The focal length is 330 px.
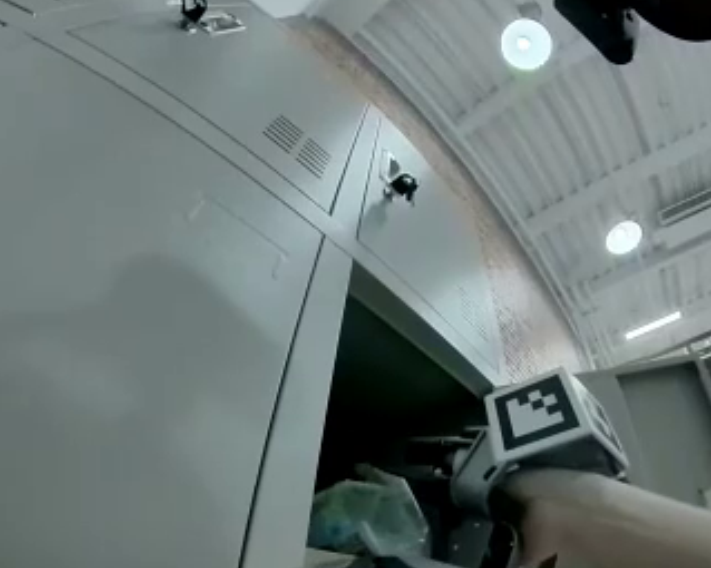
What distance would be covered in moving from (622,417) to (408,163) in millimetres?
476

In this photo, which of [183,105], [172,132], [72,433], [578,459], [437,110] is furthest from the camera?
[437,110]

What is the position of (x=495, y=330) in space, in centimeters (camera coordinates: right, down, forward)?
(20.5, 6.2, 47.0)

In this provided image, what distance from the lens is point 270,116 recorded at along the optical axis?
1.020 ft

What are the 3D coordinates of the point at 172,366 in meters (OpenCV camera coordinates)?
(-0.076, 0.031, 0.127)

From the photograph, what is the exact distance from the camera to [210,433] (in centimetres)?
12.1

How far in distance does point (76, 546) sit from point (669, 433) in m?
0.457

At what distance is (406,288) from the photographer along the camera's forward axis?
320 mm

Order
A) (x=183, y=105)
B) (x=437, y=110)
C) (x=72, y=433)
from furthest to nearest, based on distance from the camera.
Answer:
1. (x=437, y=110)
2. (x=183, y=105)
3. (x=72, y=433)

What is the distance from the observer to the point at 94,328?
0.370 feet

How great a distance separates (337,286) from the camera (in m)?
0.241

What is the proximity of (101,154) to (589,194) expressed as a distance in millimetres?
5014

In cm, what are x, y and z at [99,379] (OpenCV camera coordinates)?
(-9.5, 3.0, 10.3)

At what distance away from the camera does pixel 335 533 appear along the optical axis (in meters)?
0.224

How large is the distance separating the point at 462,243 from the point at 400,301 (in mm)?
298

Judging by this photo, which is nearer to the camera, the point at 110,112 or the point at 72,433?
the point at 72,433

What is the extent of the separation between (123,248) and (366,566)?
0.536ft

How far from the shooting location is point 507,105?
11.815 feet

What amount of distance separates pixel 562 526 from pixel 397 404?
255 mm

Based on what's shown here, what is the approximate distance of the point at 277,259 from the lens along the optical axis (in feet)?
0.692

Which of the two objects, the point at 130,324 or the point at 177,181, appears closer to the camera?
the point at 130,324

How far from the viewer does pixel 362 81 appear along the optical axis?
255.2 cm
